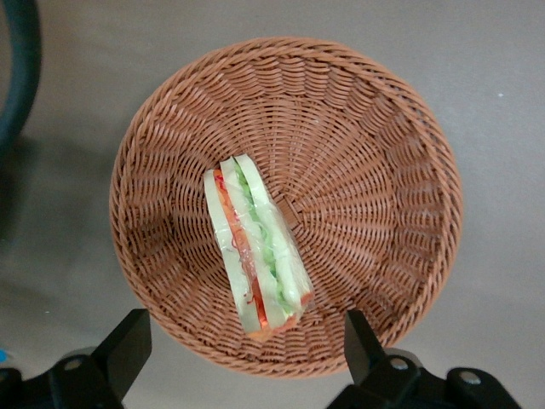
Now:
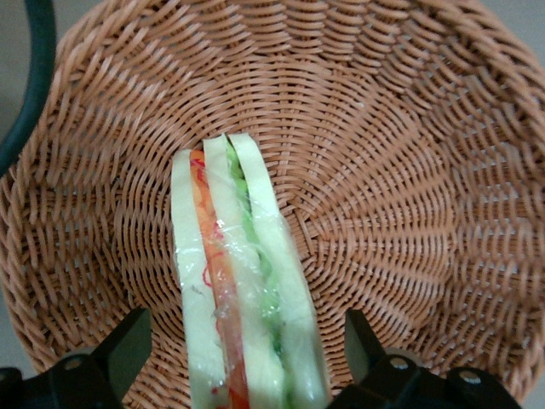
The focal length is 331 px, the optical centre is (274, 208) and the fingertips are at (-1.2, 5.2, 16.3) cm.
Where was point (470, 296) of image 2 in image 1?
[408, 234]
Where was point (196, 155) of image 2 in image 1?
[217, 173]
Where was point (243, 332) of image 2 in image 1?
[255, 267]
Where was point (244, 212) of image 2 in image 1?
[249, 205]
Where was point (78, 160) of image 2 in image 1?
[148, 187]
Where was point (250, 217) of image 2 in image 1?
[253, 207]
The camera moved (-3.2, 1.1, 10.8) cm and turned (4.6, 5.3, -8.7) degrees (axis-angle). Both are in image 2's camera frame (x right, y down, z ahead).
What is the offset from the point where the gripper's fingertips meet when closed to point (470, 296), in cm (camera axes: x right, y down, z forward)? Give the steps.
Match in image 1: (408, 234)
Lens distortion: small
Corrected for the turn = (408, 234) rotated by (-4.6, -5.3, 8.7) degrees = (368, 277)
Parallax in x = 368 - 470 = -102 px
Pixels from centre = 368 - 274 = 94 px
Depth = (focal length * move right - pixels from centre * move ahead) / parallax = (331 * (-3.2) - 94 * 10.8) / (-102) = (-1059.2 - 1015.2) / (-102) = -2074.4 / (-102) = 20.3 cm
Right of the camera = (x - centre x) * depth / focal length = (470 - 274) * 20.3 / 331 = 12.0 cm
Down from the camera = (y - centre y) * depth / focal length = (296 - 208) * 20.3 / 331 = 5.4 cm
Offset = (right, down, depth) - fingertips = (12.0, 5.4, 20.3) - (-1.2, 5.2, 16.3) = (13.2, 0.2, 4.0) cm
Would closing now pinch that exact spot? no
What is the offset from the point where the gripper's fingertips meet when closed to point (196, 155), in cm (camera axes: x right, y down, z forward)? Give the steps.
Match in image 1: (217, 173)
Lens distortion: small
Corrected for the turn = (217, 173) rotated by (-4.6, -5.3, 8.7) degrees = (190, 189)
Parallax in y = 189 - 155 = 34 px
Pixels from centre = 189 - 208 = -19 px
Depth = (focal length * move down - pixels from centre * move ahead) / parallax = (331 * 1.1 - (-19) * 10.8) / 34 = (364.1 - (-205.2)) / 34 = 569.3 / 34 = 16.7 cm
Right of the camera = (x - centre x) * depth / focal length = (196 - 274) * 16.7 / 331 = -3.9 cm
Down from the camera = (y - centre y) * depth / focal length = (155 - 208) * 16.7 / 331 = -2.7 cm
Offset = (right, down, depth) - fingertips = (-3.9, -2.7, 16.7) - (-1.2, 5.2, 16.3) = (-2.7, -7.9, 0.4) cm
Would closing now pinch that exact spot? no
